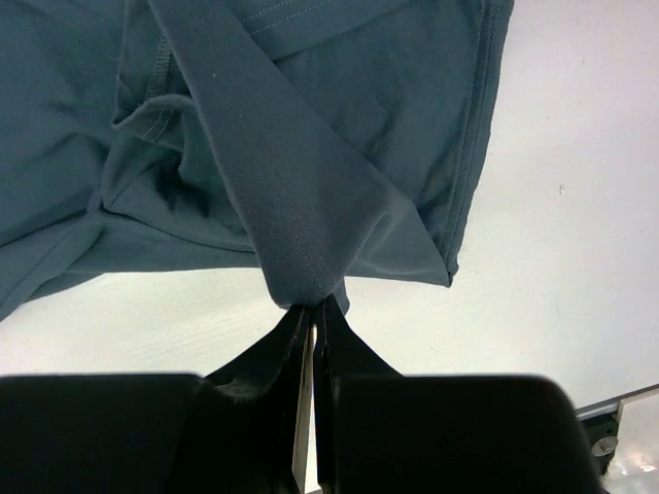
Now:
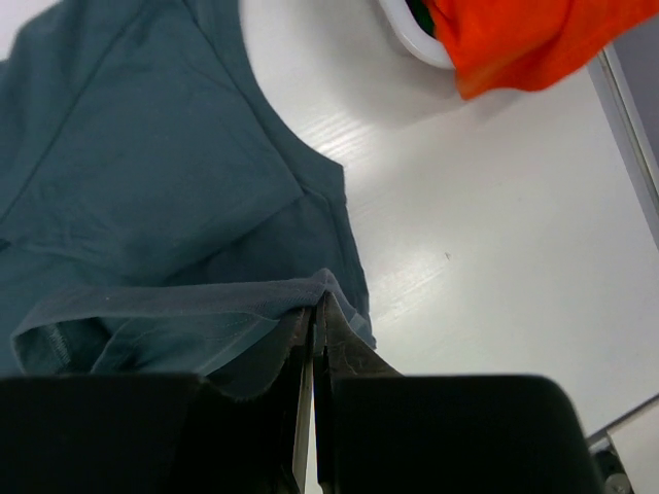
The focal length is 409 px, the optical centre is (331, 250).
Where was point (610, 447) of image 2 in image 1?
[615, 412]
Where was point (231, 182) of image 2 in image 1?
out of view
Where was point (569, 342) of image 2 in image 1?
[638, 311]
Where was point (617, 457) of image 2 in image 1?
[618, 423]
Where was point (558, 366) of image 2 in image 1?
[612, 333]
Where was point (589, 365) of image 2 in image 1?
[642, 337]
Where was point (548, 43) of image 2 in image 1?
out of view
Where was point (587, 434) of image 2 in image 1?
[602, 397]
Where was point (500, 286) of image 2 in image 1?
[601, 237]
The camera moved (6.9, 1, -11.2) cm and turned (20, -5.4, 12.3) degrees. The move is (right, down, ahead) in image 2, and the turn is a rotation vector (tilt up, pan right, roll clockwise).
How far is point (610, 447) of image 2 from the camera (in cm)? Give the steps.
Match in image 1: (615, 412)
Lens distortion: small
With the camera's turn undone = (615, 412) rotated by (-20, 5.4, -12.3) degrees = (805, 539)
Disparity in x = 805 − 610 = 195 px
Pixels from centre = 805 − 331 = 474 px
Depth = (focal length × move right − pixels from centre × move ahead) / disparity = (409 × 6.9 − 474 × (-11.2)) / 195 = (2822.1 − (-5308.8)) / 195 = 8130.9 / 195 = 41.7 cm
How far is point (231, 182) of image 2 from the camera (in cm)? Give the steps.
Match in image 1: out of view, so can't triangulate
Depth by eye ≈ 32.6 cm
